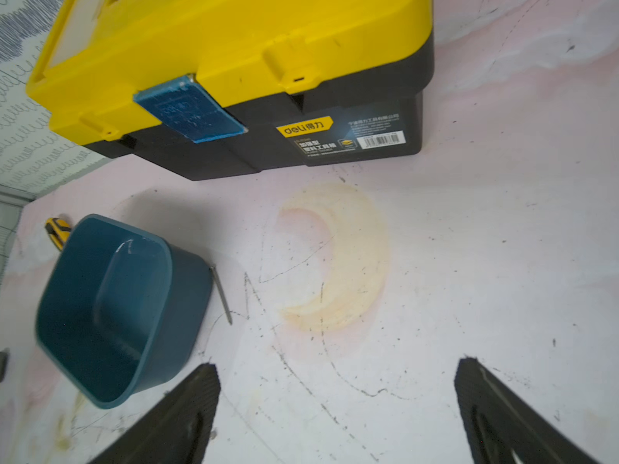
Operator: In the gripper's own frame, what is the left/right and up/down move toward the yellow-and-black toolbox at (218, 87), in centimetres? Use signs: + is left and up.
Robot: 8.0, 8.8
Operator: From where this photo was taken, how far away is the yellow-and-black toolbox, in centimetres?
Robot: 17.6
Operator: How far would the fingers have to move in a straight line to touch the teal storage box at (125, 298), in centimetres?
Robot: 42.0
